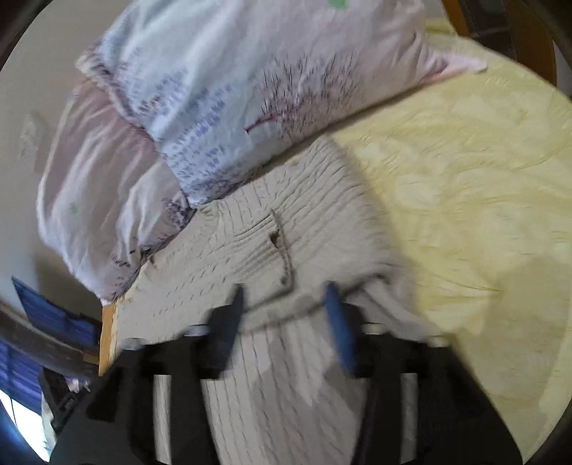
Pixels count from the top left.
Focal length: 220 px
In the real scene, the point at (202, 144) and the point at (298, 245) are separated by 17.2 centimetres, point to point.
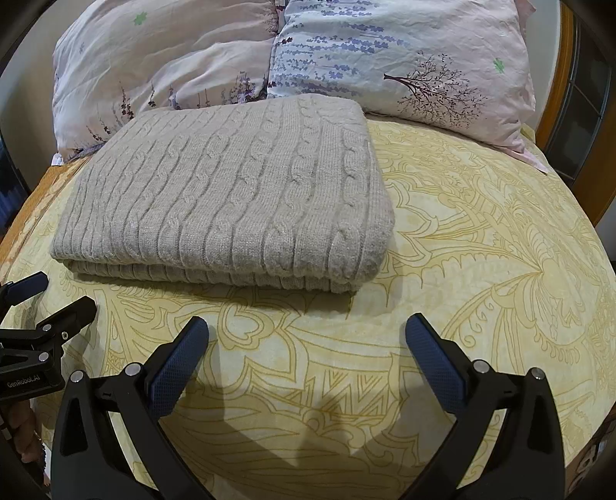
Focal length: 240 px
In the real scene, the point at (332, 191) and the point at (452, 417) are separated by 12.6 centimetres, point to point.
